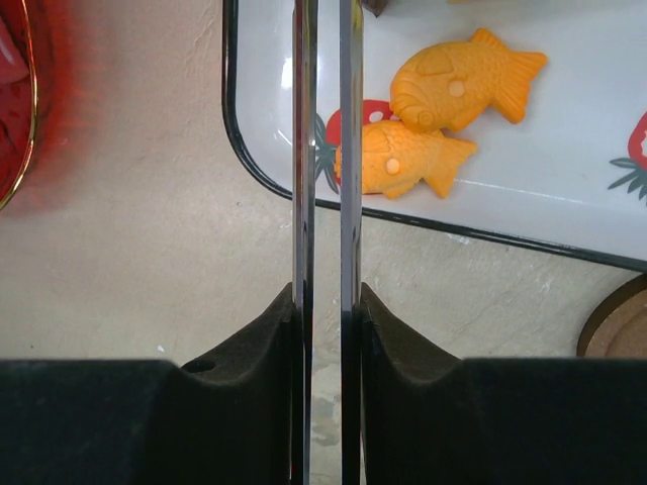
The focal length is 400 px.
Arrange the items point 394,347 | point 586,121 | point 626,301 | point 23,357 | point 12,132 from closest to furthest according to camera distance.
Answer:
point 394,347, point 586,121, point 626,301, point 12,132, point 23,357

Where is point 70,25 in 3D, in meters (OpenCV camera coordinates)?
(-0.138, -0.118, 0.209)

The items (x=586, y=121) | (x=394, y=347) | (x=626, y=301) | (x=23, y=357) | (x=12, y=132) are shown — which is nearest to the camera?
(x=394, y=347)

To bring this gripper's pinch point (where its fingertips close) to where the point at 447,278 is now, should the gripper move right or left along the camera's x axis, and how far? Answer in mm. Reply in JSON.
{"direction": "right", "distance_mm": 65}

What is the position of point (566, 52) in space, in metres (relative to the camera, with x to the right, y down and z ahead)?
(0.097, -0.081, 0.161)

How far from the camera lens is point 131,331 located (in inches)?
11.48

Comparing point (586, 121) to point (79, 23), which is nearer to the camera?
point (586, 121)

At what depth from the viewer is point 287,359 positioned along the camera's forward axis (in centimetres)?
9.1

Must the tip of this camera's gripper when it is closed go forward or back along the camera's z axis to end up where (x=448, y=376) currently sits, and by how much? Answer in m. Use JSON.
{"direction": "back", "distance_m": 0.110}

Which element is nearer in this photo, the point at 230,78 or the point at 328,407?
the point at 230,78

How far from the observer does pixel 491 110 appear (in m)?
0.175

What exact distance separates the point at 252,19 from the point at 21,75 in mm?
143

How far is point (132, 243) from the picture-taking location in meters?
0.258

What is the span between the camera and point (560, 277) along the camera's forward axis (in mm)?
202

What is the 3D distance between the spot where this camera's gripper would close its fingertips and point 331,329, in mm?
105

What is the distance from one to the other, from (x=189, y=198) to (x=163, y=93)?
0.193 feet

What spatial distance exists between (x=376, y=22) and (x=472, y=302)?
0.149m

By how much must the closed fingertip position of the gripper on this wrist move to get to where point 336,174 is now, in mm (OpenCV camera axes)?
(4, -52, 47)

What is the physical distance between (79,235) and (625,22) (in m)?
0.317

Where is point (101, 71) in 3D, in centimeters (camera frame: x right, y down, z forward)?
(-12.5, -9.7, 21.5)

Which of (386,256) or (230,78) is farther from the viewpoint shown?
(386,256)

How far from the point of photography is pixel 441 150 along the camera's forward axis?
0.578 ft

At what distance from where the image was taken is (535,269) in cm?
20.4

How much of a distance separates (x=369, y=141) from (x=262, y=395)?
13.6 centimetres

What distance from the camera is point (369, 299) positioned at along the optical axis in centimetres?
12.2

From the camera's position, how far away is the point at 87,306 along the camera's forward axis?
0.958ft

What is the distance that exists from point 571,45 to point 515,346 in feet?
0.499
